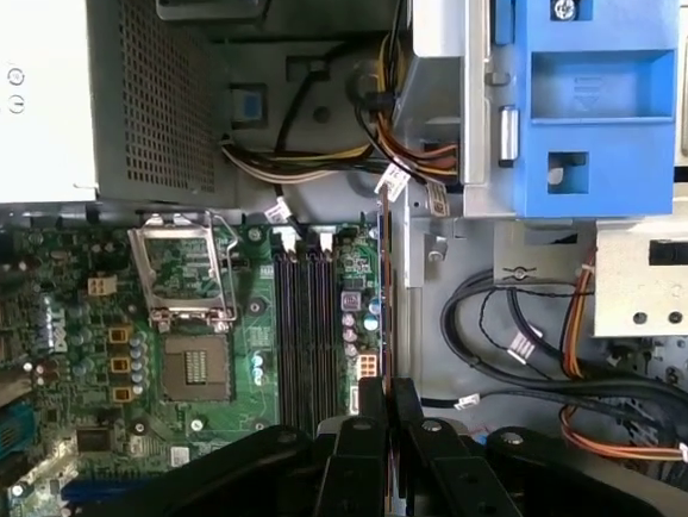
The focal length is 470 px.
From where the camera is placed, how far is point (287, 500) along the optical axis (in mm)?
106

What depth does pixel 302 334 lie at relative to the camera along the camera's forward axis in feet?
0.912

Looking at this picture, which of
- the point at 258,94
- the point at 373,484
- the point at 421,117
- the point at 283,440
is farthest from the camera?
the point at 258,94

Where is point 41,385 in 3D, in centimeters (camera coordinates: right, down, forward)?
(-18.9, 7.9, 29.3)

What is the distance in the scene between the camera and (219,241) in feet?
0.889

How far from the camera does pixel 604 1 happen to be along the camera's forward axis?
0.384ft

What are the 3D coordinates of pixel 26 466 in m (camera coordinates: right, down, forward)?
(-0.200, 0.131, 0.296)

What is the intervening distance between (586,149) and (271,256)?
0.183 meters

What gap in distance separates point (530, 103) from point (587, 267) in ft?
0.454

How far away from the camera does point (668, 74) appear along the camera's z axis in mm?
119

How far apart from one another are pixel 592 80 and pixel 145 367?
275 millimetres

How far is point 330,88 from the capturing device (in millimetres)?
281

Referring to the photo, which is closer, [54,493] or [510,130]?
[510,130]

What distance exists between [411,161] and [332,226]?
0.062 meters

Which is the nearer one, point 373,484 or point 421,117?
point 373,484

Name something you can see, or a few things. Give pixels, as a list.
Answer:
- single ram (383, 296)

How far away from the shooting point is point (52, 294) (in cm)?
28.8

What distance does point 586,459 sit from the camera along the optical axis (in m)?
0.098
